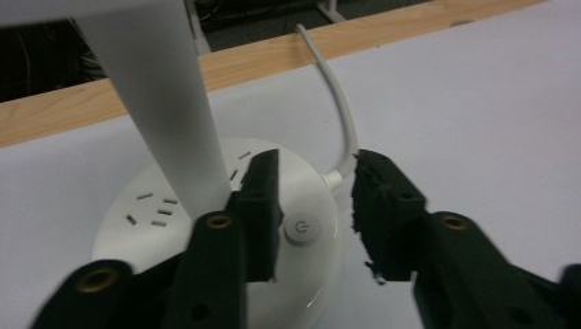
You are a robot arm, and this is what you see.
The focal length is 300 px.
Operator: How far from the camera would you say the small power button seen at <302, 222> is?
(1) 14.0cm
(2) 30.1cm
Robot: 1
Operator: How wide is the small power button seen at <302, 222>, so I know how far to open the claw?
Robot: 1.6cm
